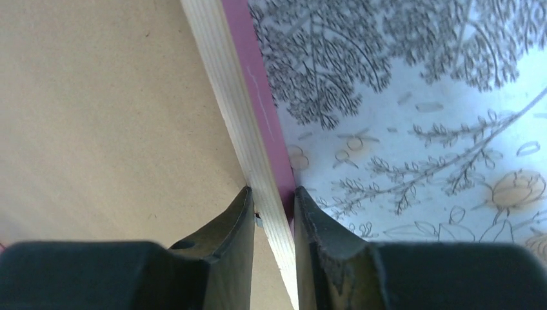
Can you tell me which is farther away, the point at column 68, row 142 or the point at column 39, row 199?
It's the point at column 39, row 199.
State how much farther from the camera the point at column 4, row 134 is than the point at column 304, row 48.
11.4 cm farther.
Distance of the point at column 230, row 92 from camera < 6.8 cm? (yes/no)
No.
How far does the point at column 407, row 191 lie from the point of view of this shot?
About 13.0 cm from the camera.
